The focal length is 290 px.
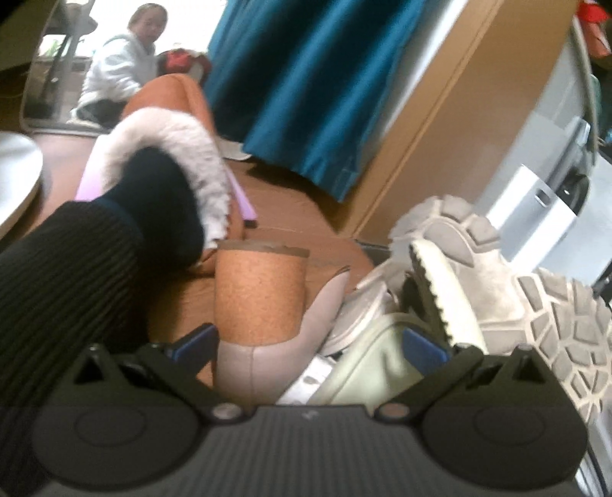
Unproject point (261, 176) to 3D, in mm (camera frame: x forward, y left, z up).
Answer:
(555, 97, 172)

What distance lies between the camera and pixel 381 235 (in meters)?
0.536

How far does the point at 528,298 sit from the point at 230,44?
0.606m

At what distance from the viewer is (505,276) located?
0.181 m

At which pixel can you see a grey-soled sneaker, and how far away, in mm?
(536, 324), 150 mm

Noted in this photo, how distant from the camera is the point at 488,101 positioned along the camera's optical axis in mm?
390

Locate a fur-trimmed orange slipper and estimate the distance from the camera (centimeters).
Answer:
[171,125], 19.7 centimeters

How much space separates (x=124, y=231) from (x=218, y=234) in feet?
0.350

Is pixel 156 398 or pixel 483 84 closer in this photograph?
pixel 156 398

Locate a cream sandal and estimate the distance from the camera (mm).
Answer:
(443, 299), 121 mm

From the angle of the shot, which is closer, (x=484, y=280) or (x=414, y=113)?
(x=484, y=280)

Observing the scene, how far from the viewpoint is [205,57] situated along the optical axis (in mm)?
1538

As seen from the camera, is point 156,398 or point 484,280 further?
point 484,280

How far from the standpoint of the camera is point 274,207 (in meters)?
0.479

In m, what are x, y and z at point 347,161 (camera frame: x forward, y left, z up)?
(0.442, -0.062, 0.163)

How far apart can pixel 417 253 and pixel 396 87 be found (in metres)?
0.421

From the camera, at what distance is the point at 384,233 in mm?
535

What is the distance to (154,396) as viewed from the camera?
6.1 centimetres

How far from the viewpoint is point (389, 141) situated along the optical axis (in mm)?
445

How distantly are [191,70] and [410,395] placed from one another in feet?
7.008

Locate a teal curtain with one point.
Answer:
[318,75]
